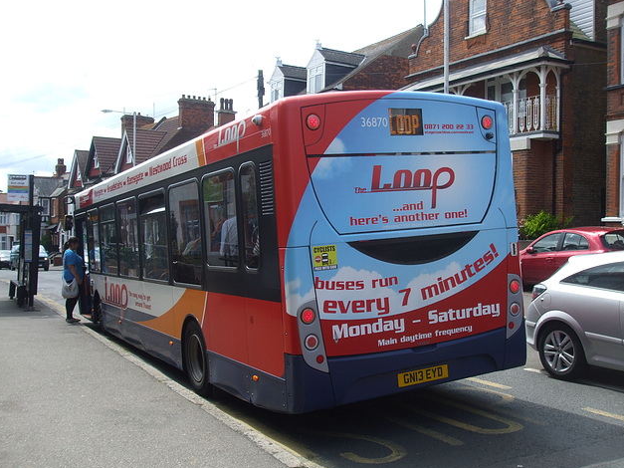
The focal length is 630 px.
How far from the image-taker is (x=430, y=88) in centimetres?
2620

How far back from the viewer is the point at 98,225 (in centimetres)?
1170

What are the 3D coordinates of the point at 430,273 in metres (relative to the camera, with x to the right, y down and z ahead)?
(1.02, 0.34, 5.47)

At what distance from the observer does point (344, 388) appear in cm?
507

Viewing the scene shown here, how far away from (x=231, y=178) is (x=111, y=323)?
6215 mm

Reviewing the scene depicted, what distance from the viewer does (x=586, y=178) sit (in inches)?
903

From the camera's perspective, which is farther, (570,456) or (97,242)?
(97,242)

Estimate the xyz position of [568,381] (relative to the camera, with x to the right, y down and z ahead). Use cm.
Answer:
(292, 168, 722)

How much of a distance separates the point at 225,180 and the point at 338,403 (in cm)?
237

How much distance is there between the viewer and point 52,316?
15.3 m

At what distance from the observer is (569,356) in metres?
7.21

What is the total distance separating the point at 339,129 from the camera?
5.21m

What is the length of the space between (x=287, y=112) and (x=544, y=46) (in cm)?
1972

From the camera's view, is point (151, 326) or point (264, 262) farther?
point (151, 326)

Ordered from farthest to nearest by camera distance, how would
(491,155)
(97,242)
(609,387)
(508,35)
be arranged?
(508,35), (97,242), (609,387), (491,155)

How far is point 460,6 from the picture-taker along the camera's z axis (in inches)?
1007

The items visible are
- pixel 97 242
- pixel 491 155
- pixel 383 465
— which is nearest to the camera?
pixel 383 465

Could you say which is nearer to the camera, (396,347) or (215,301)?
(396,347)

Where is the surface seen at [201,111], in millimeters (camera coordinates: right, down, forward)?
(-7826, -8706, 44974)

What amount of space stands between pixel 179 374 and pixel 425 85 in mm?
20624

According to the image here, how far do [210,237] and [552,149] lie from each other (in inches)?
730

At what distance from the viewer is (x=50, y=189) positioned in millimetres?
75898

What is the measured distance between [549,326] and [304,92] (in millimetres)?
32875
